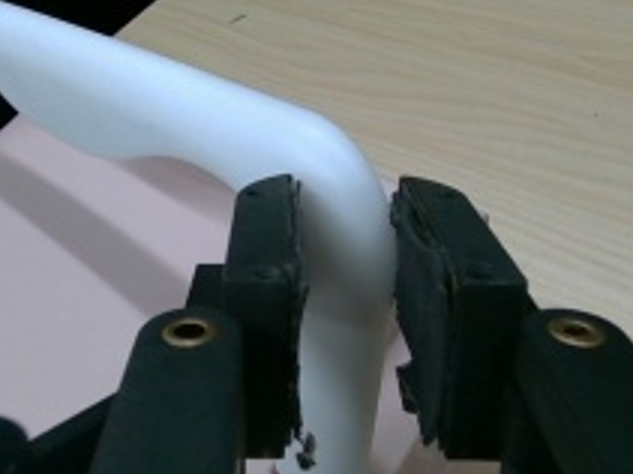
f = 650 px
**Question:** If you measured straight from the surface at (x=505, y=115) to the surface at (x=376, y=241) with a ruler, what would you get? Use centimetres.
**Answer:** 30.5

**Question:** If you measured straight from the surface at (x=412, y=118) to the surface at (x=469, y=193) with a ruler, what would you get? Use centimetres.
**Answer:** 7.2

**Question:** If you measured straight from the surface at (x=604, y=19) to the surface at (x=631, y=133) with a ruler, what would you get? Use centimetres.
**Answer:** 10.1

